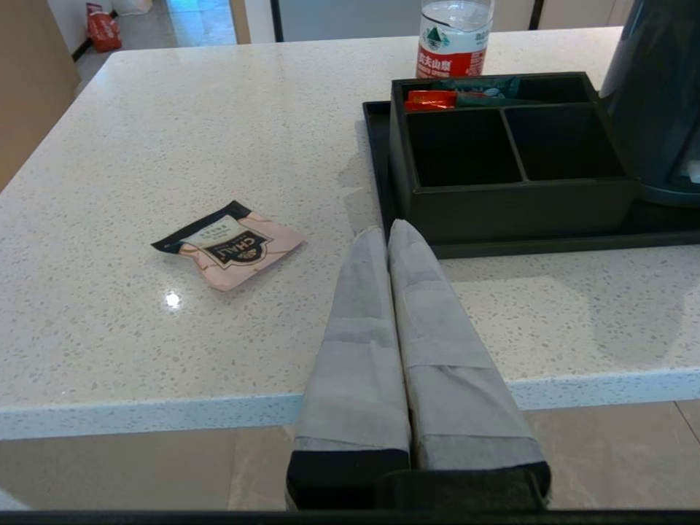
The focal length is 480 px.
Tell me how far it is between point (652, 326) and the sachet seen at (229, 244).
Answer:
0.315m
Where along the depth axis is point (92, 114), counting from the camera?
Answer:
0.562m
how far is it point (353, 157) to point (180, 127)
Answer:
0.207m
How far does the camera sit from the sachet seen at (229, 244)?
Answer:
0.380m
Work out how far point (353, 157) is from the camera's viewpoint.
Answer:
0.485m
